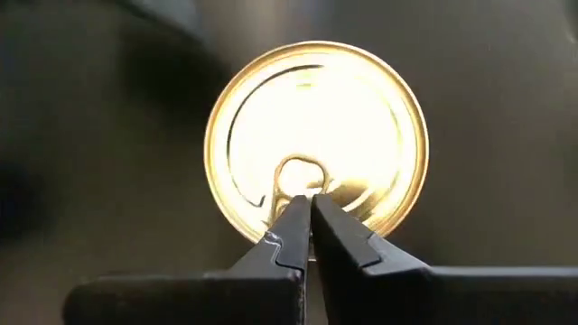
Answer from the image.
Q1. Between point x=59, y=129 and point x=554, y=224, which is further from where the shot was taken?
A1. Point x=59, y=129

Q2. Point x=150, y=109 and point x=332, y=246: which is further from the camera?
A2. Point x=150, y=109

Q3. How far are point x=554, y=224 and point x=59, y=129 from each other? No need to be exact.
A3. 28 cm

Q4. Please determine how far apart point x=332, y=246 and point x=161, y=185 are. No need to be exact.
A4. 12 cm

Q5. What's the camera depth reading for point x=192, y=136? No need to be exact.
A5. 17 cm

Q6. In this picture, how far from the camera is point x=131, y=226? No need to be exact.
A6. 16 cm

